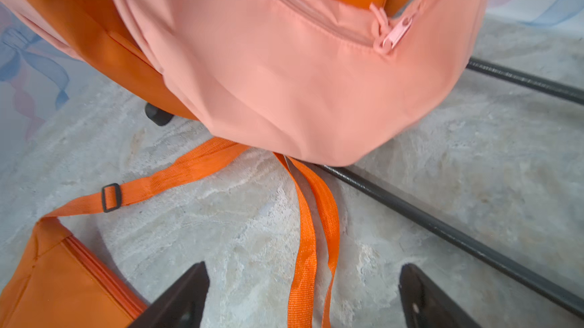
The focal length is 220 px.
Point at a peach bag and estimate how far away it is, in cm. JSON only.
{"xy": [302, 76], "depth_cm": 18.4}
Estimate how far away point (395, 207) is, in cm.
23.2
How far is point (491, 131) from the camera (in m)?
0.257
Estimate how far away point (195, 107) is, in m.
0.146
